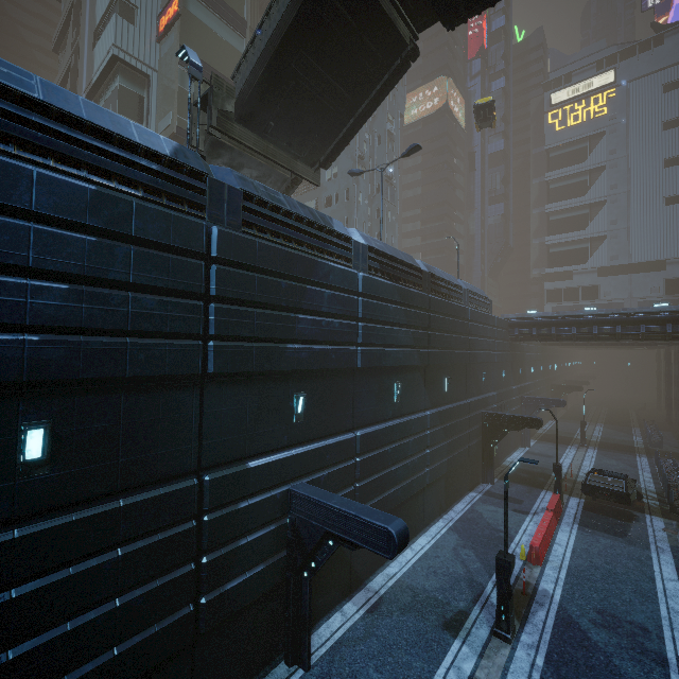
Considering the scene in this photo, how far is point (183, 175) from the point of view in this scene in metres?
8.09

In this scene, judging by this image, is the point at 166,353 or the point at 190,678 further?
the point at 190,678

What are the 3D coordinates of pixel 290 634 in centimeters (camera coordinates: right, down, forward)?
(-139, 833, 957)

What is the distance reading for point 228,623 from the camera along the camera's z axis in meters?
8.61

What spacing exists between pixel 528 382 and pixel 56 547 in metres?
40.2

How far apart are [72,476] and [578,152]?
265ft

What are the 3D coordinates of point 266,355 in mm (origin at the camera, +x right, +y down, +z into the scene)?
(-2000, 453, 9344)

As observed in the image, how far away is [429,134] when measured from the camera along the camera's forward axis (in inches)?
2373

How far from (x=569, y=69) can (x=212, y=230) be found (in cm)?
8758

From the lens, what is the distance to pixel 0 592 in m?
5.40

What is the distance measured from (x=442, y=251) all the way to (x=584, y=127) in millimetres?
33707

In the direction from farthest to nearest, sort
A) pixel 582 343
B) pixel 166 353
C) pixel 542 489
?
pixel 582 343, pixel 542 489, pixel 166 353

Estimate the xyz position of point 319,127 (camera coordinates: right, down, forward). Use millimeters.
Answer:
(-819, -8835, 14172)

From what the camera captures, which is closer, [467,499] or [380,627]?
[380,627]

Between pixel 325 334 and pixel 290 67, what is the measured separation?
940 cm

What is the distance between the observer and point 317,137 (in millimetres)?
14508

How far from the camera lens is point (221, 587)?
830 centimetres

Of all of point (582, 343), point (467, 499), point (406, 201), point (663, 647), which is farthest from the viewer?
point (406, 201)

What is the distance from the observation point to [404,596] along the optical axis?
1242 cm

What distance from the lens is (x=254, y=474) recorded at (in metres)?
8.98

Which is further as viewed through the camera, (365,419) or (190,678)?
(365,419)

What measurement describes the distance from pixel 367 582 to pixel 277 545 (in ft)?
19.0

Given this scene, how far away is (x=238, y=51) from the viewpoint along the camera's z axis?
28516 mm
